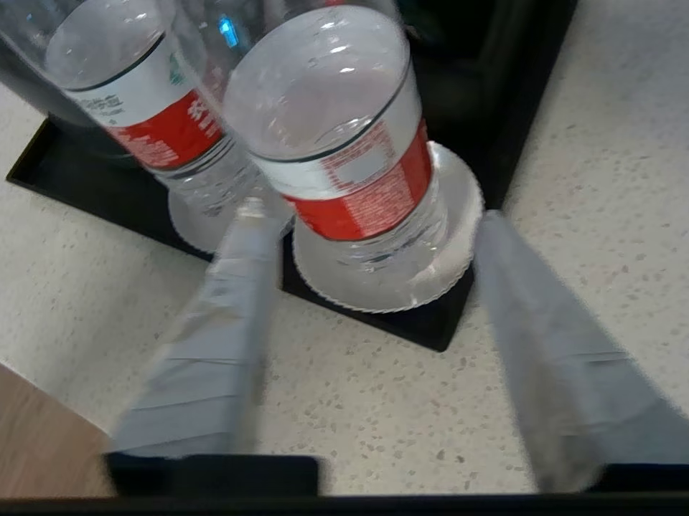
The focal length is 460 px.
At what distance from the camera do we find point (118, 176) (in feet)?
1.062

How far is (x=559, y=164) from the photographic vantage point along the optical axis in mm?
251

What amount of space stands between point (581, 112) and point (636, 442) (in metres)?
0.235

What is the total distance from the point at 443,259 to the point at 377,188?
88 mm

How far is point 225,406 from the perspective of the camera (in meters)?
0.077

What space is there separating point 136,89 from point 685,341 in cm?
26.2

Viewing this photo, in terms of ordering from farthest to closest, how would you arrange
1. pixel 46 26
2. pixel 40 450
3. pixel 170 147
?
pixel 40 450, pixel 170 147, pixel 46 26

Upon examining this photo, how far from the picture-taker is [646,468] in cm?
6.8

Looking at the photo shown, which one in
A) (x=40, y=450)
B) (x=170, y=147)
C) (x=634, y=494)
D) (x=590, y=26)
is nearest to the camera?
(x=634, y=494)

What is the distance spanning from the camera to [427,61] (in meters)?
0.222

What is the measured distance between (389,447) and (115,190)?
25.0 centimetres

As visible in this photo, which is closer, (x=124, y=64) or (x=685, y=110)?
(x=124, y=64)

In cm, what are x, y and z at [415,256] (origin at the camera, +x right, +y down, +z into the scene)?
(3.5, 0.0, 23.1)

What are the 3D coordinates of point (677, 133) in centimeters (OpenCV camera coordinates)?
(17.2, -6.4, 23.8)

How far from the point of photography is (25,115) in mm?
392

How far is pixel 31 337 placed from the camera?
0.983 feet

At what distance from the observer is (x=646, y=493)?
0.203ft

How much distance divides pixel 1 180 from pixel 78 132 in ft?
0.466

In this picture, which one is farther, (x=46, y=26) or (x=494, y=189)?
(x=494, y=189)

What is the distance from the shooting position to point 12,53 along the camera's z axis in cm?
22.5

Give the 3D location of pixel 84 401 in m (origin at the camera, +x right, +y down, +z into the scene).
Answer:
(-0.157, 0.087, 0.274)

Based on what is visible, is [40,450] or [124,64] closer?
[124,64]

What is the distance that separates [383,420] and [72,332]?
0.674 ft
